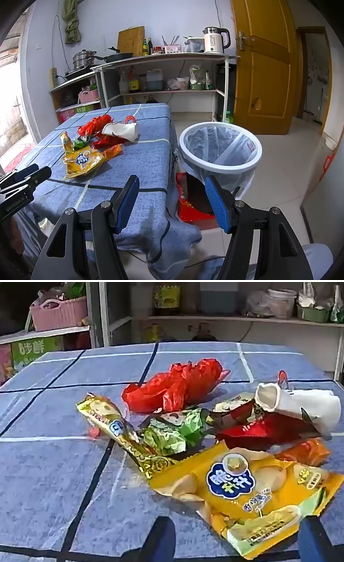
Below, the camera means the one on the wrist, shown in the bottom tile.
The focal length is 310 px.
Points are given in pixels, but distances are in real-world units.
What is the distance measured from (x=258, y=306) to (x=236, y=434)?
1.049m

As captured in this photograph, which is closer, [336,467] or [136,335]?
[336,467]

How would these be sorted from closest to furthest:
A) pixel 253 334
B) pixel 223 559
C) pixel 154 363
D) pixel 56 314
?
pixel 223 559 → pixel 154 363 → pixel 56 314 → pixel 253 334

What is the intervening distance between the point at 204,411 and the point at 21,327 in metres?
1.120

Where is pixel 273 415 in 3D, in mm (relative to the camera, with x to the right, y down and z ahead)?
(98, -6, 287)

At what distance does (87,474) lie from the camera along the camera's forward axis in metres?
0.269

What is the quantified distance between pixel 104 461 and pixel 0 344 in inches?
43.04

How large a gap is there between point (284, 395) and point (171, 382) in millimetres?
139

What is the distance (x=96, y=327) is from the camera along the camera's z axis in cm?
101.5

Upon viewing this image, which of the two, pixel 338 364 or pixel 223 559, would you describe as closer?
pixel 223 559

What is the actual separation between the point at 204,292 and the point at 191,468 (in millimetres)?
1112

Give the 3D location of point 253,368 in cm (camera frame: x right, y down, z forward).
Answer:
(13.6, -9.3, 49.7)

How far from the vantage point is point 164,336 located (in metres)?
1.339

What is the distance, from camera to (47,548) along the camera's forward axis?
19.3cm

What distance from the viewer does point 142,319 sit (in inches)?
49.37

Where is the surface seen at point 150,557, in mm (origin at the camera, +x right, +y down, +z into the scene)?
(-8, 43, 92)

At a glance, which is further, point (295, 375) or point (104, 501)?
point (295, 375)

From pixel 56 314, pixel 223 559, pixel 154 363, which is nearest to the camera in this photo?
pixel 223 559

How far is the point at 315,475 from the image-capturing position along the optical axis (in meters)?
0.204

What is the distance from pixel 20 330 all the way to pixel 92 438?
1042 mm

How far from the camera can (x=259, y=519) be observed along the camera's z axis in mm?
194

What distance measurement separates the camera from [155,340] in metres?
1.317

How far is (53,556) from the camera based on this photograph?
0.187 m
